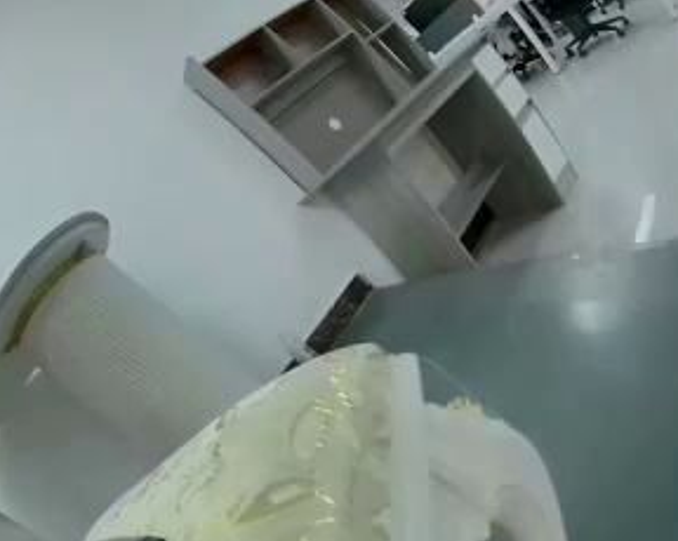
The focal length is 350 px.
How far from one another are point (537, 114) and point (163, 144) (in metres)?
1.43

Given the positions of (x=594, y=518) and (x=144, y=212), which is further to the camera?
(x=144, y=212)

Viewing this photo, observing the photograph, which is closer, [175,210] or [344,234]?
[175,210]

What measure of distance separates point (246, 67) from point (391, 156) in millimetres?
728

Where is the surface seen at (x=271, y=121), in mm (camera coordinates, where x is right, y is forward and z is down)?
(-234, 1311, -556)

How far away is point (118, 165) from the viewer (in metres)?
1.04

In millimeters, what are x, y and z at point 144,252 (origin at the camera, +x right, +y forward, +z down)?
(-597, 1034, -78)

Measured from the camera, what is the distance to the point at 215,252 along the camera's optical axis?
44.83 inches

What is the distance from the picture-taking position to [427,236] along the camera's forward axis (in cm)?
114.5

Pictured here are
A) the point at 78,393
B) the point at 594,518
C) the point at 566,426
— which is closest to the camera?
the point at 594,518

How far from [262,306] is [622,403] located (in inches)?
39.92

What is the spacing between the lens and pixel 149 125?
3.641 feet

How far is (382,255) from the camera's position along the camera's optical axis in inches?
56.15

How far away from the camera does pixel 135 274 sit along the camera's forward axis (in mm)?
1008

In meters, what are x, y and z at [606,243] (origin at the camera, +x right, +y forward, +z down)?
(0.881, 1.084, -0.133)

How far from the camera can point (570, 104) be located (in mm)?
2212

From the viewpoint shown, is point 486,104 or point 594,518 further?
point 486,104

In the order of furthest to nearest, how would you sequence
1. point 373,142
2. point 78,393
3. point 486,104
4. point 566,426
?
point 486,104 → point 373,142 → point 78,393 → point 566,426

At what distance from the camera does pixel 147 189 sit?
1.07 m

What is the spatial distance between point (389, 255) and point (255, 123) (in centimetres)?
65.8

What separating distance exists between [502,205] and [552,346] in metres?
1.19

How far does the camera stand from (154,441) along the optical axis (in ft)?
2.01

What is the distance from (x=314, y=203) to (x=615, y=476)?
119.4cm
